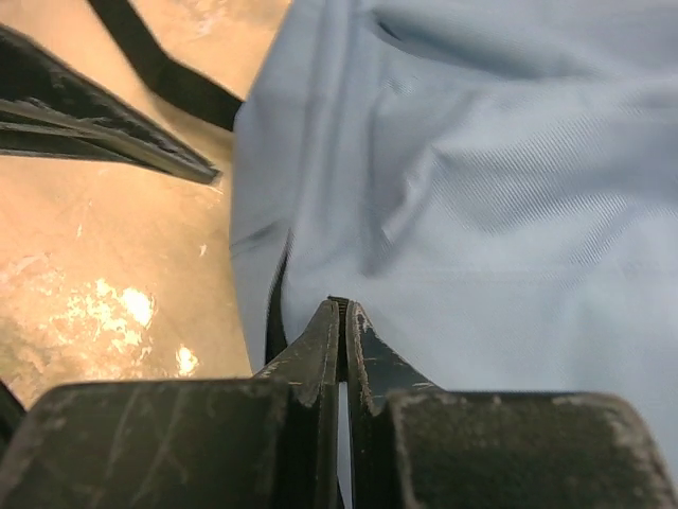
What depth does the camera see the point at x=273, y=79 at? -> roughly 235 mm
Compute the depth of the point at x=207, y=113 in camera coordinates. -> roughly 264 mm
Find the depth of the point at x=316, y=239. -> roughly 183 mm
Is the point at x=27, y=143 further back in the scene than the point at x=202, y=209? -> no
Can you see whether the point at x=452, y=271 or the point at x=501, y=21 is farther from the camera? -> the point at x=501, y=21
